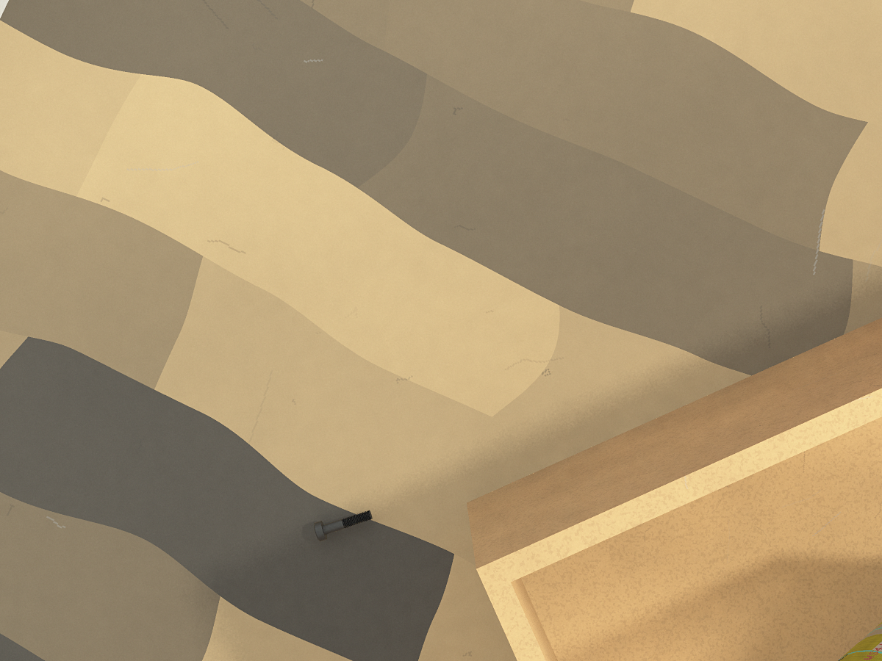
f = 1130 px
(1) Compute the depth of the spot at (752, 511) in camera coordinates. (Unit: mm) Tell me briefly.
Solution: About 437 millimeters.
(2) What's the range from the camera to the bolt at (339, 524)? (Unit: mm) Tell me briefly.
Solution: It's roughly 435 millimeters from the lens.
(3) What's the z-distance of the spot at (497, 560) from the camera? (Unit: mm) Tell me briefly.
Solution: It's 320 millimeters away.
